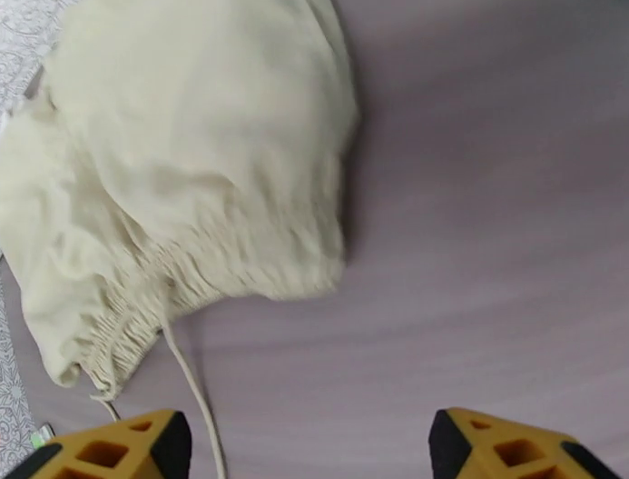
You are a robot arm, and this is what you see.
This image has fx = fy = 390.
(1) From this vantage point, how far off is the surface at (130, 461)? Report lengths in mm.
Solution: 61 millimetres
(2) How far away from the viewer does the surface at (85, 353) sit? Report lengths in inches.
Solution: 11.0 inches
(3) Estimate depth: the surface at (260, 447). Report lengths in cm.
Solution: 23.7 centimetres
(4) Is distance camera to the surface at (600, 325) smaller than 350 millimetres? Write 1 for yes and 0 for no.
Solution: 1
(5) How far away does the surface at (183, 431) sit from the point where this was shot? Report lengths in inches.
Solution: 3.4 inches
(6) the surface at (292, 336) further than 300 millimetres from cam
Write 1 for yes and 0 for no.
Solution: 0
